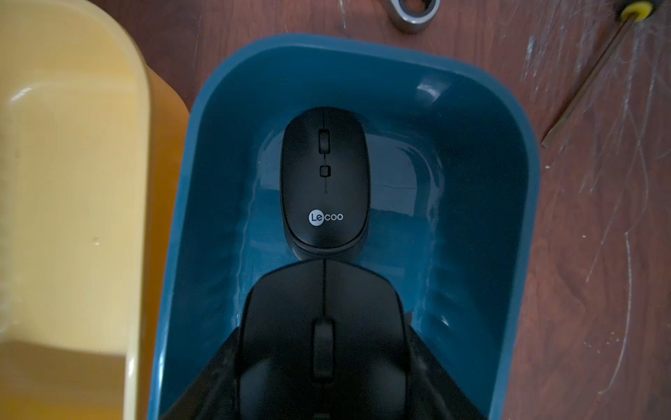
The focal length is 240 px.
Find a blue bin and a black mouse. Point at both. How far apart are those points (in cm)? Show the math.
Blue bin: at (455, 171), depth ≈ 15.6 cm
Black mouse: at (325, 165), depth ≈ 13.8 cm
Gap in the image plane ≈ 8.6 cm
Depth gap = 15.6 - 13.8 = 1.8 cm
Distance = √(gap in the image plane² + depth gap²) = √(8.6² + 1.8²) = 8.8 cm
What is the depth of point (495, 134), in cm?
11.8
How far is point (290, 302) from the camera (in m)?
0.072
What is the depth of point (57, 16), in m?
0.118
